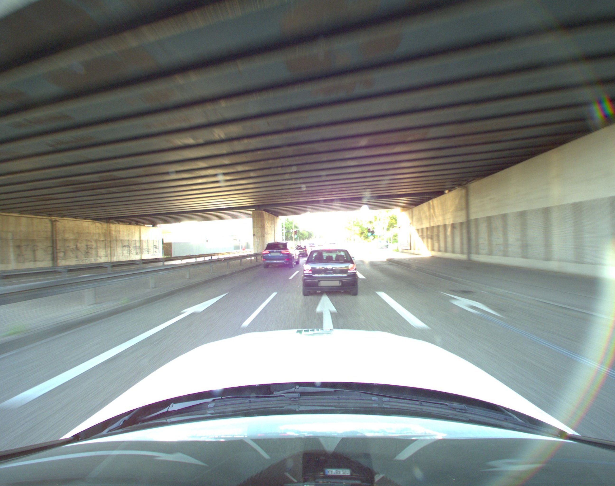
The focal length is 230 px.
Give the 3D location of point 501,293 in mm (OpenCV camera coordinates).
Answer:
(5327, 1433, 6451)

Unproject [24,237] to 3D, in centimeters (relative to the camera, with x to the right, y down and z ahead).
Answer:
(-2467, -31, 1978)

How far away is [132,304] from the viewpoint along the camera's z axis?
5.73 metres

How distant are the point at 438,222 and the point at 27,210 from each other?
109ft

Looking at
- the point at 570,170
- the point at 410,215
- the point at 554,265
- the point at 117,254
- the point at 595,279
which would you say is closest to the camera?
the point at 595,279

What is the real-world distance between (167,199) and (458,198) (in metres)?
20.3

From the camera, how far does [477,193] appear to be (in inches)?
505

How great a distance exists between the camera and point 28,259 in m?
20.0

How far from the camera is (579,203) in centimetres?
753

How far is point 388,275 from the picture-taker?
10.8 meters

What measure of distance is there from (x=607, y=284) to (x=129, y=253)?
1556 inches

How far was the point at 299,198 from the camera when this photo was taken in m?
18.5

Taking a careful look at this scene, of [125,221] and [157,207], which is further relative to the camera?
[125,221]

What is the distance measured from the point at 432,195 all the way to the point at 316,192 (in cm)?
1034

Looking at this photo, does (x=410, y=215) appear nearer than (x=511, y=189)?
No

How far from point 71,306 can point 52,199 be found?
15920mm

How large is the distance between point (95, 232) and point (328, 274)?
31.5 metres

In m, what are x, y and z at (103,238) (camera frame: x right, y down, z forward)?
(-24.06, -0.40, 26.63)

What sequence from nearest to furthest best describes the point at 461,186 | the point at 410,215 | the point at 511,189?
1. the point at 511,189
2. the point at 461,186
3. the point at 410,215

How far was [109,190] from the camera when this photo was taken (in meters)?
13.7

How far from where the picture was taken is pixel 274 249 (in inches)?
553

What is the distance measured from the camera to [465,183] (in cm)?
1496

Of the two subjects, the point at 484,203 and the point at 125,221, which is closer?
the point at 484,203
